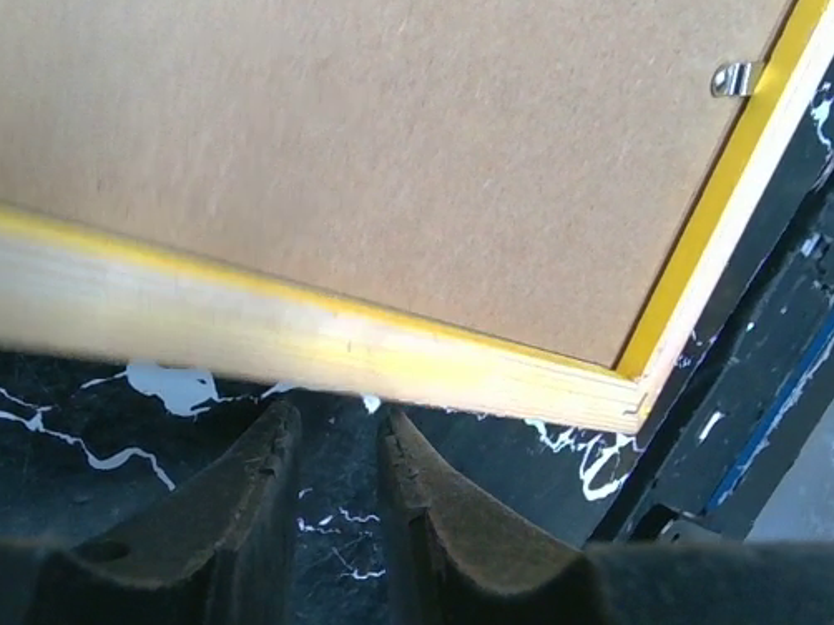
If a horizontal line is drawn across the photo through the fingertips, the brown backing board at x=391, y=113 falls above it.
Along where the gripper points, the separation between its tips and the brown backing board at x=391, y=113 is 32 millimeters.
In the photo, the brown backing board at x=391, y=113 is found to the right of the gripper.
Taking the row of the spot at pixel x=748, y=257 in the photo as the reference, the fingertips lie below it.
